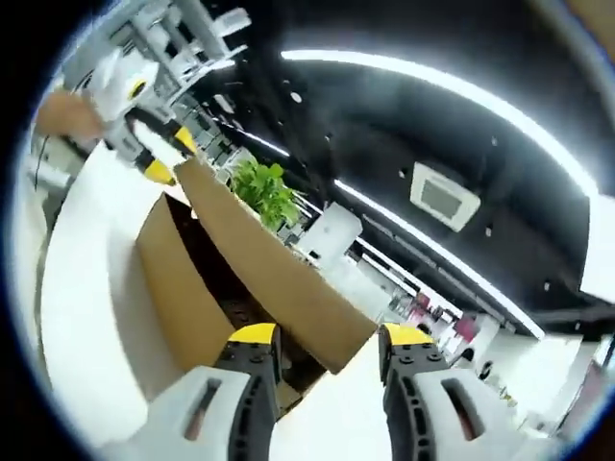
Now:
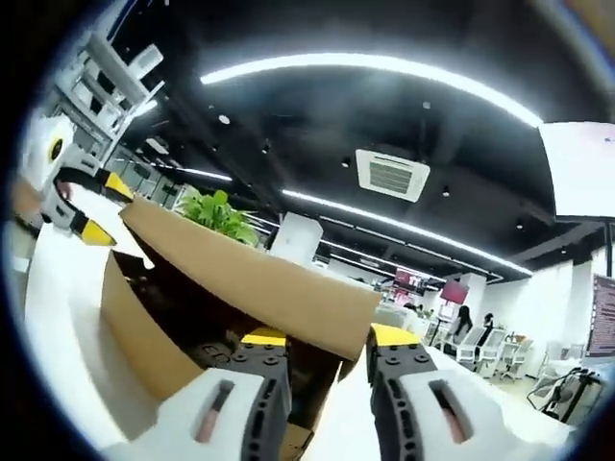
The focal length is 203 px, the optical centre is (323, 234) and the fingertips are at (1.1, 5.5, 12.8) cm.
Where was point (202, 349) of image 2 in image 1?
[227, 302]
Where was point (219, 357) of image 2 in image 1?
[239, 315]
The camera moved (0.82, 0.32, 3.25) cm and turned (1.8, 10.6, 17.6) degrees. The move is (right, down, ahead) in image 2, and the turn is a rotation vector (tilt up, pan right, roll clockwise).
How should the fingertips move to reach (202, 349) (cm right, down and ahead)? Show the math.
Same point in image 1: (227, 302)
Lens distortion: too large to triangulate
Depth ≈ 13.8 cm
Right of the camera ≈ -11.1 cm
Down from the camera ≈ 10.5 cm
Offset = (right, down, depth) - fingertips = (-11.1, 10.5, 13.8) - (1.1, 5.5, 12.8) = (-12.2, 5.0, 1.0) cm
Between the fingers? no
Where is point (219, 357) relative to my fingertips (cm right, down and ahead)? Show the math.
Same point in image 1: (239, 315)
Lens distortion: too large to triangulate
Depth ≈ 14.2 cm
Right of the camera ≈ -9.6 cm
Down from the camera ≈ 11.3 cm
Offset = (right, down, depth) - fingertips = (-9.6, 11.3, 14.2) - (1.1, 5.5, 12.8) = (-10.7, 5.8, 1.4) cm
Between the fingers? no
